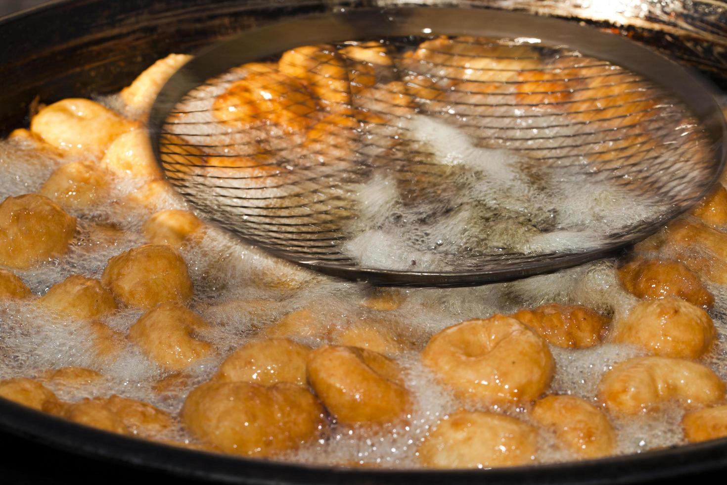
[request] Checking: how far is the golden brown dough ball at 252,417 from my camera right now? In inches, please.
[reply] 19.7 inches
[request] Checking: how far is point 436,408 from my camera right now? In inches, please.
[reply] 20.9 inches
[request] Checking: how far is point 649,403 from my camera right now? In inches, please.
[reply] 21.1 inches
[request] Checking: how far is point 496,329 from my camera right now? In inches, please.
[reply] 21.9 inches
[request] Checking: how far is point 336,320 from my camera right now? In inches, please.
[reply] 23.8 inches
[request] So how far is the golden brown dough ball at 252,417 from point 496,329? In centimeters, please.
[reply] 13.1 centimeters
